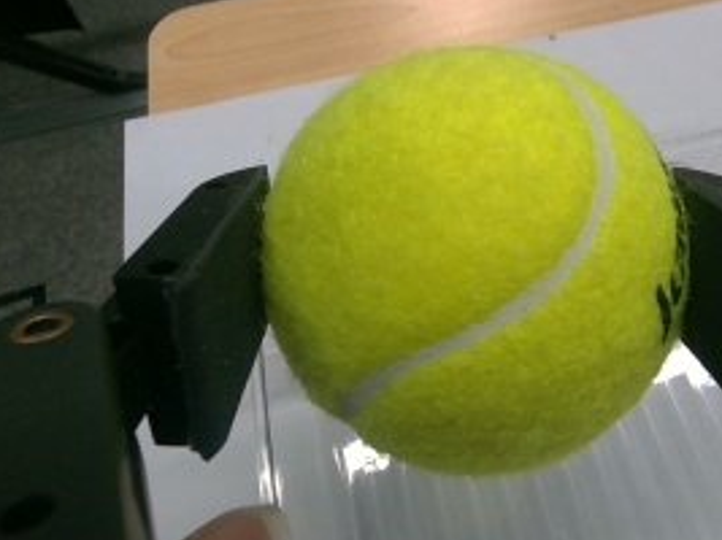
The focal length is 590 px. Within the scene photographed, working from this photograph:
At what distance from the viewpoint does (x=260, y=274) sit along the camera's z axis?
10.4cm

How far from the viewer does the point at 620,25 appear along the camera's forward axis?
10.49 inches

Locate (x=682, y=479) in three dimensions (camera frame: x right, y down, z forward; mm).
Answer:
(100, 65, 173)

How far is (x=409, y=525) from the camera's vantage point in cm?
17.9

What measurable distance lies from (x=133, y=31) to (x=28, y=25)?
0.876 ft

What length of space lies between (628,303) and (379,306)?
0.115 ft

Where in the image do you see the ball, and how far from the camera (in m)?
[452, 206], 0.078 m

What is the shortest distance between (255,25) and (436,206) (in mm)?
298

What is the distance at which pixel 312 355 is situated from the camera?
0.306 ft

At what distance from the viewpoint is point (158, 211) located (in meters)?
0.258

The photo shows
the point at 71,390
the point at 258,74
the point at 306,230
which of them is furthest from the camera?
the point at 258,74

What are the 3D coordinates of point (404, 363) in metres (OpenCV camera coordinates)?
(0.006, 0.013, 0.082)

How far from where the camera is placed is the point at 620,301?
0.078m

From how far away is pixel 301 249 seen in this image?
3.62 inches

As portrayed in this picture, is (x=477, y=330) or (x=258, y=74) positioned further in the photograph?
(x=258, y=74)

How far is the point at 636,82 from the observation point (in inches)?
9.75

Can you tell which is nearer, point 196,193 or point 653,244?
point 653,244

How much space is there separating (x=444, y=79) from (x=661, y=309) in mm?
47
